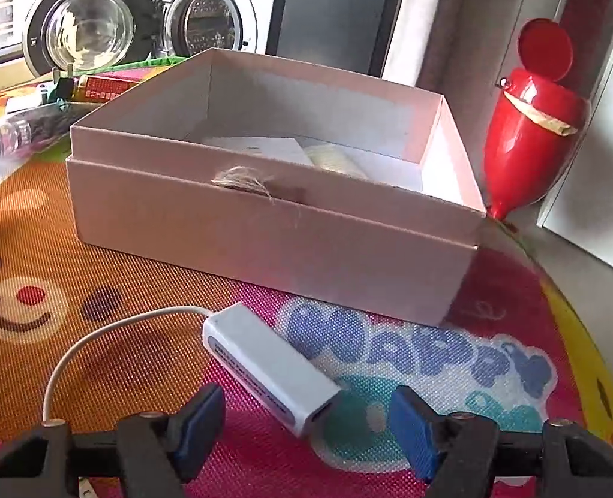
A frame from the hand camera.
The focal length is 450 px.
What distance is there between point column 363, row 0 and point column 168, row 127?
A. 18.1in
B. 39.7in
B.
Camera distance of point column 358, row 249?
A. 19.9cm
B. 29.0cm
A.
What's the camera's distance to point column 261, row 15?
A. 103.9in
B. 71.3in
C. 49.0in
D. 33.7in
C.
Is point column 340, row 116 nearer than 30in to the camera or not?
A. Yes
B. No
A.
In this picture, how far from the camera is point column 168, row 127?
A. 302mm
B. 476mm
A.
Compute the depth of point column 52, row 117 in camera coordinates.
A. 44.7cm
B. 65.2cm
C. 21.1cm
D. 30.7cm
D.
